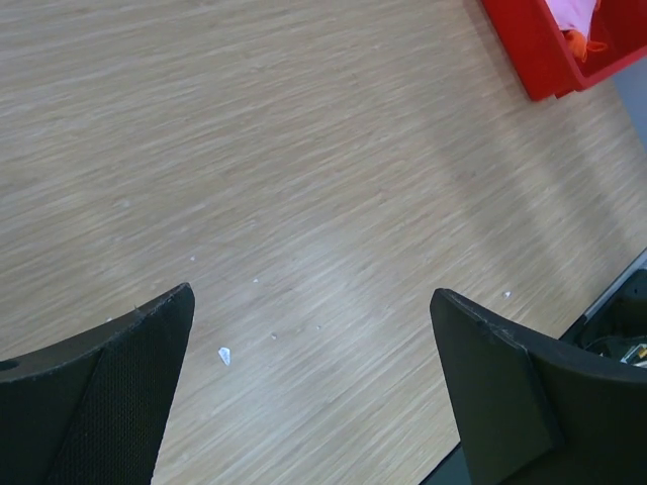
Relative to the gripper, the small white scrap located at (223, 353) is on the left.
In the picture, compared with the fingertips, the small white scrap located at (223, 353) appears lower.
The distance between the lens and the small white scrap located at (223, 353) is 13.7 inches.
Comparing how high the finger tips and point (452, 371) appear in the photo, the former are higher.
